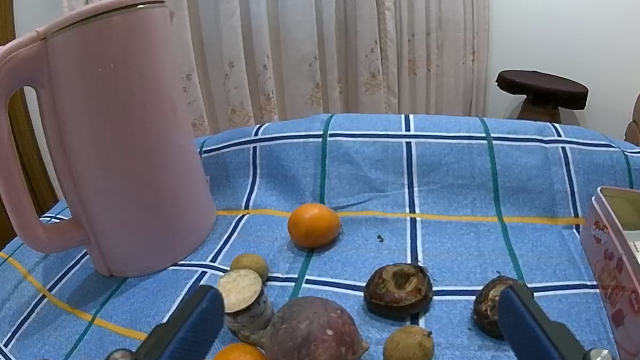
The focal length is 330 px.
Does the smaller orange seen at (313, 225) have a width smaller than 3 cm? Return JSON.
=> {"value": false}
Toward which side of the frame must the smaller orange seen at (313, 225) be moved to get to the pink jug? Say left or right. Return JSON.
=> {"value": "left"}
does moving the pink jug to the smaller orange seen at (313, 225) mean bringing it closer to the camera or farther from the camera? Return JSON.
=> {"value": "farther"}
In the frame, which way do you look from the pink jug to find the smaller orange seen at (313, 225): down or up? Return JSON.
=> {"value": "down"}
